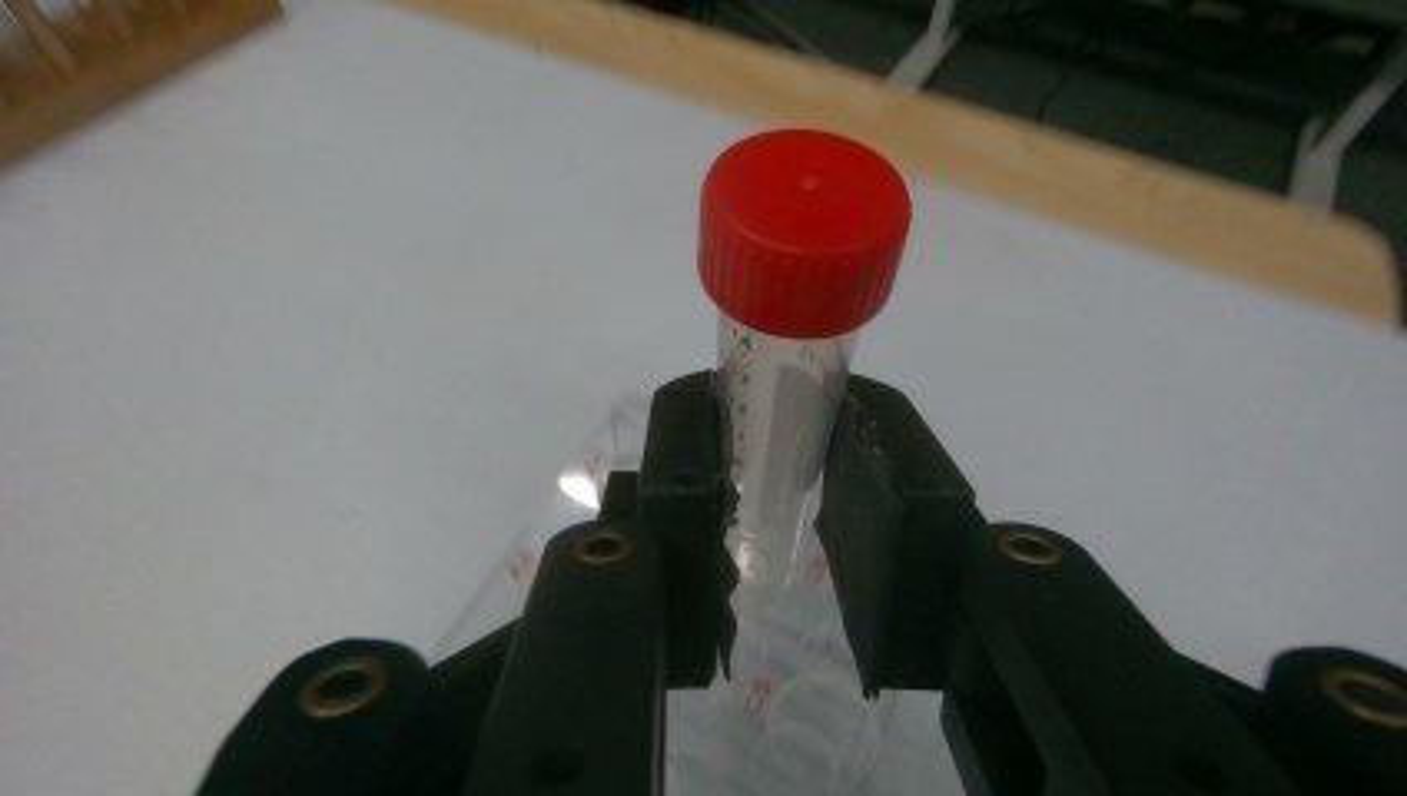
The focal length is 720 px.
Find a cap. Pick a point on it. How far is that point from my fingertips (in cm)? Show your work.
Where the fingertips would meet: pixel (758, 452), depth: about 11.2 cm
Cap: pixel (804, 213), depth: about 6.0 cm
Ahead = object depth - fingertip depth = 6.0 - 11.2 = -5.2 cm
Right of the fingertips: about 0.0 cm
Down from the fingertips: about -2.4 cm
Total distance = sqrt(ahead^2 + right^2 + down^2) = sqrt((-5.2)^2 + 0.0^2 + (-2.4)^2) = 5.7 cm
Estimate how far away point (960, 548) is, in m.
0.074
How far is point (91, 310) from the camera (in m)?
0.259
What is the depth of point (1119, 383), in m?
0.250
